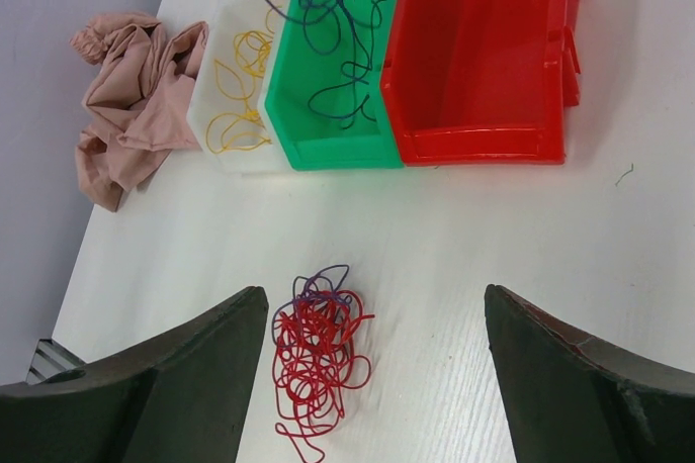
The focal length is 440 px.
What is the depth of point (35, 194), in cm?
66.8
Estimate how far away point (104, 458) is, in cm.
6.2
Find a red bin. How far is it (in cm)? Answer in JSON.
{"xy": [482, 63], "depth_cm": 35.9}
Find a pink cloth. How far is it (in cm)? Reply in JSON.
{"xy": [137, 100], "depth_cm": 61.3}
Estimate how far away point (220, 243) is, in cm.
49.5
